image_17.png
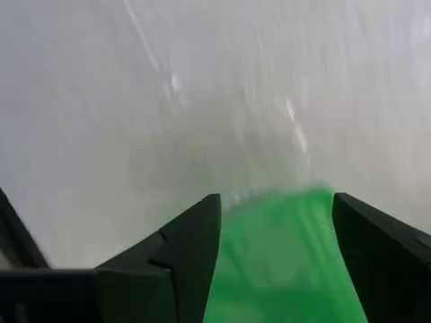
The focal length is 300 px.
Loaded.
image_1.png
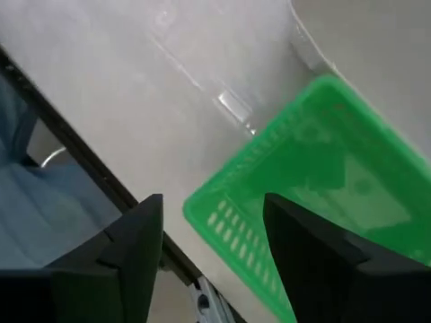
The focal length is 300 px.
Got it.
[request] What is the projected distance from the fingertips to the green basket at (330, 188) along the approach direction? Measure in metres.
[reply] ~0.094 m
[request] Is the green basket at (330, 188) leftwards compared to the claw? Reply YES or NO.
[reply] NO
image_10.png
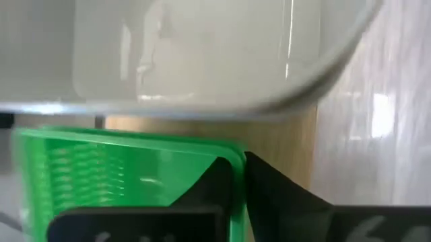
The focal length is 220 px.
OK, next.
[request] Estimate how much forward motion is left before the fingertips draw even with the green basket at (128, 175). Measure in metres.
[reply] ~0.077 m
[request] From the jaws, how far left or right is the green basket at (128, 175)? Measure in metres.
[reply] left 0.093 m
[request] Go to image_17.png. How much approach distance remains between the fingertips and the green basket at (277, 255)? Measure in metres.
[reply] ~0.069 m
